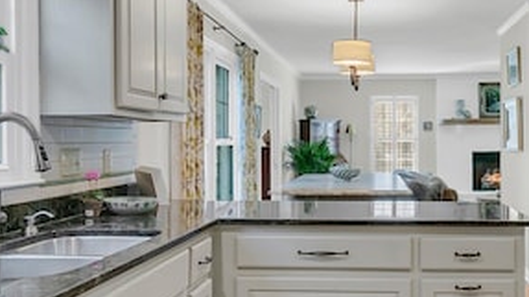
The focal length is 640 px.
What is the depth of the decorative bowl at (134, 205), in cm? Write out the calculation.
Opposite edges: (103, 205), (158, 205)
Physical span ≈ 25.4 cm
Apparent span = 158 - 103 = 55 px
Depth = focal length × physical span / apparent span = 640 × 25.4 / 55 = 295.6 cm
